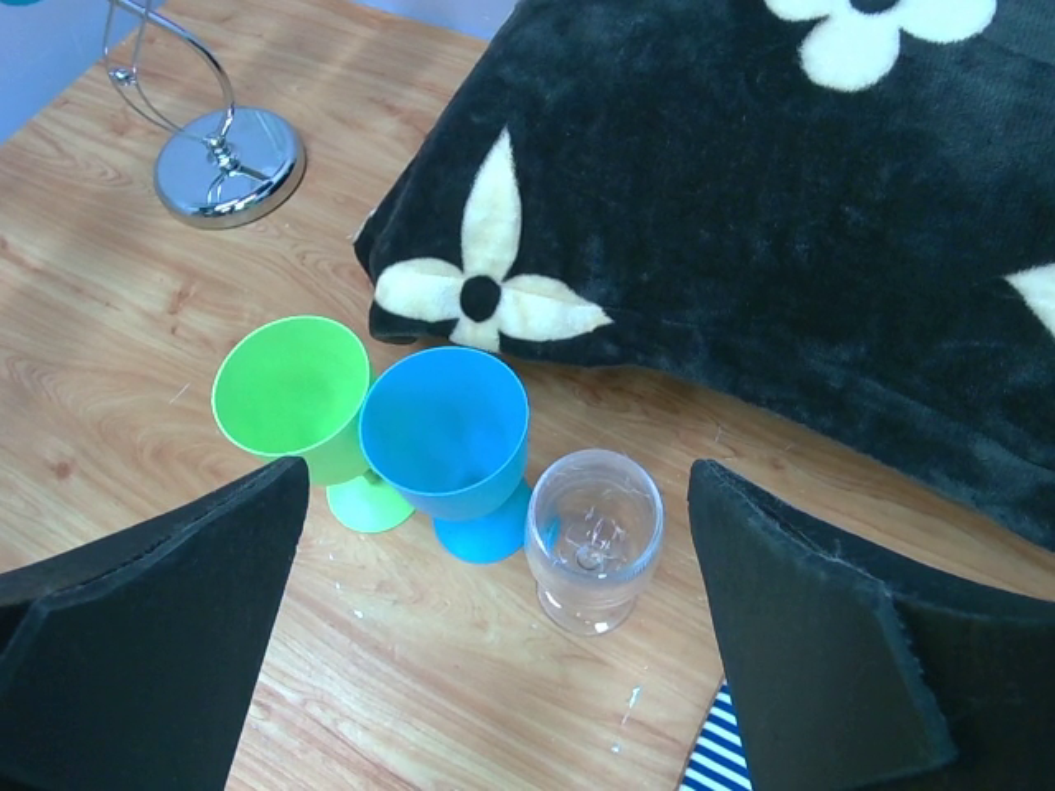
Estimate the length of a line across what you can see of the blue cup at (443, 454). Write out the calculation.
True size: about 8.0 cm
Edges: (365, 454), (526, 454)
Size in pixels = 526 - 365 = 161 px
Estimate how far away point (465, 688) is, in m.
0.417
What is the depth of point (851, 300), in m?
0.317
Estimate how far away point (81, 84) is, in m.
0.719
